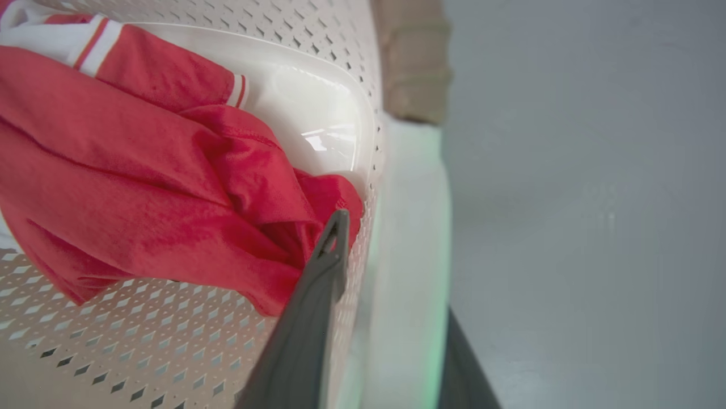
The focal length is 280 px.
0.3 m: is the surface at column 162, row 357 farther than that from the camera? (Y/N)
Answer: N
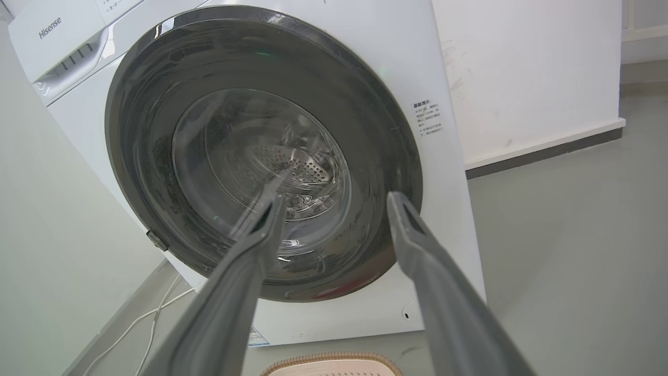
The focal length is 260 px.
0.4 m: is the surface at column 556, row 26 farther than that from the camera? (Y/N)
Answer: Y
